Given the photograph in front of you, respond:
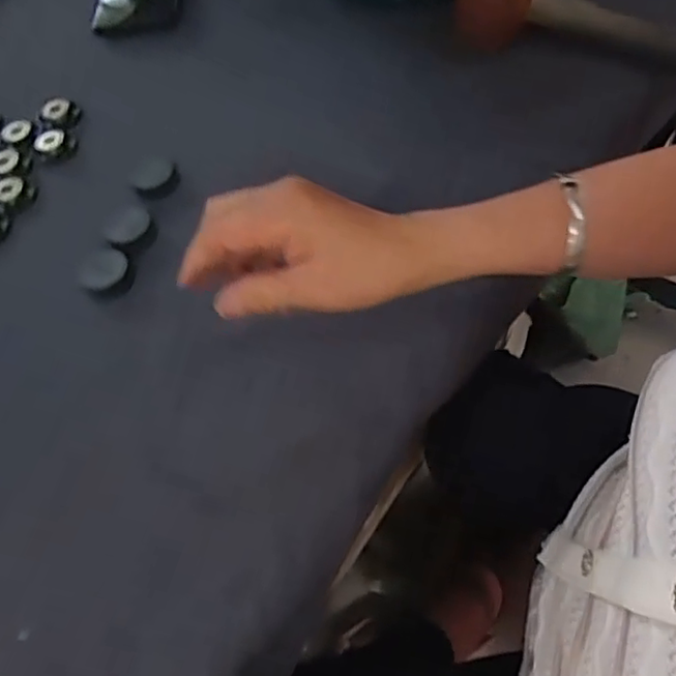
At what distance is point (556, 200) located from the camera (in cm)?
35.8

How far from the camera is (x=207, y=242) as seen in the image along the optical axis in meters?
0.355

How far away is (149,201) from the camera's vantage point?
51.0 cm

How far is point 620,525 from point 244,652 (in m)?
0.200

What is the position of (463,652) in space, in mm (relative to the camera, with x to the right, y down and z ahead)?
(139, 341, 702)

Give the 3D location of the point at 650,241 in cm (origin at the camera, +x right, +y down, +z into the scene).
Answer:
(18.5, -5.7, 36.3)

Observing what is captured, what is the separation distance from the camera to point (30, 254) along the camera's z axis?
1.669ft

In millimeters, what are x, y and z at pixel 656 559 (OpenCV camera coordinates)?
(120, 84, 233)

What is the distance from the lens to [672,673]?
21.0 centimetres

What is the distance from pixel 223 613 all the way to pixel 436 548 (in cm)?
51.8

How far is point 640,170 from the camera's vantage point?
0.354 meters

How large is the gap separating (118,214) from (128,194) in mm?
22

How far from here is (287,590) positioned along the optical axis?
1.173 feet

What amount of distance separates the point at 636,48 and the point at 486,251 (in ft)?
0.943

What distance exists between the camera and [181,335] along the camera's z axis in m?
0.449

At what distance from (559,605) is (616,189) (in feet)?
0.753

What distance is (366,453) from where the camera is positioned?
38.7cm

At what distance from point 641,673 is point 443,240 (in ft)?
0.715
